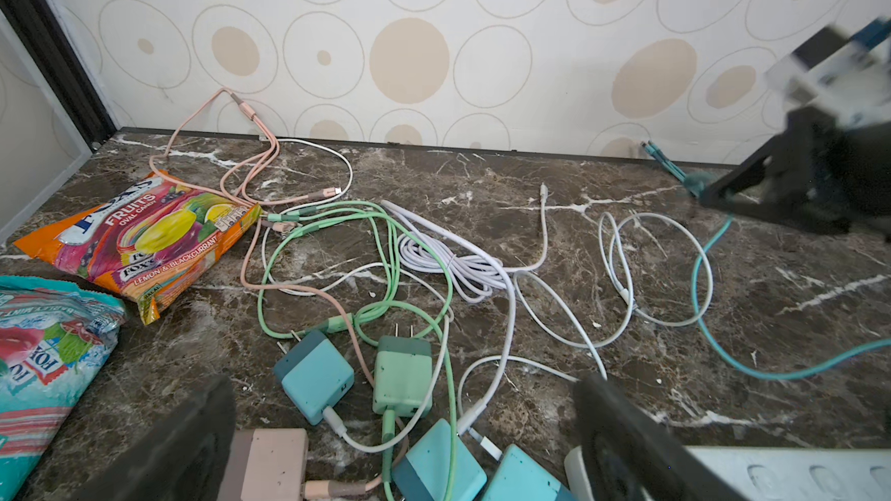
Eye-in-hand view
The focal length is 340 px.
Discarding the one that sits higher in the picture, which of the plug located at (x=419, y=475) or the teal charger cube located at (x=313, y=373) is kept? Answer in JSON.
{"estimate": "the plug"}
If paint floods the photo upward from the bottom, does the plug stay clear of it longer than the teal charger cube located at (x=313, y=373)? Answer in JSON.
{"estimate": "no"}
